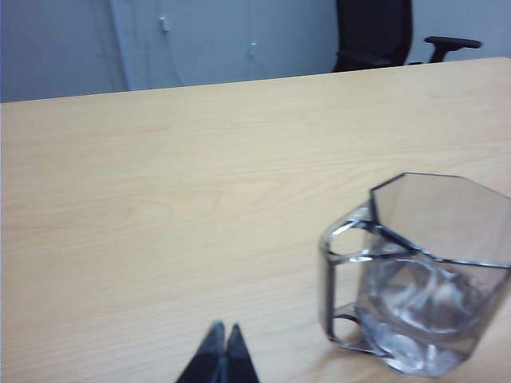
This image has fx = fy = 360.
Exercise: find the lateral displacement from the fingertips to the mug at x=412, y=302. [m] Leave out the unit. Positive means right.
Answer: +0.084
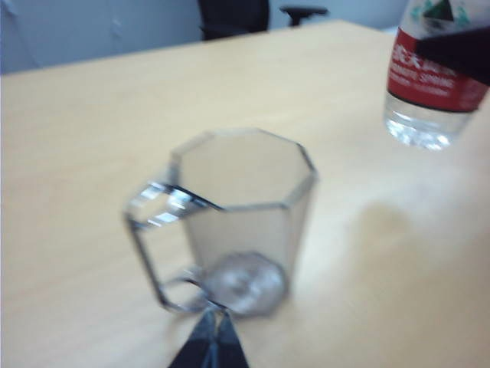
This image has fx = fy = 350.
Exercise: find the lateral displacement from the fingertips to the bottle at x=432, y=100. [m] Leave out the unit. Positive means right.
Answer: +0.149
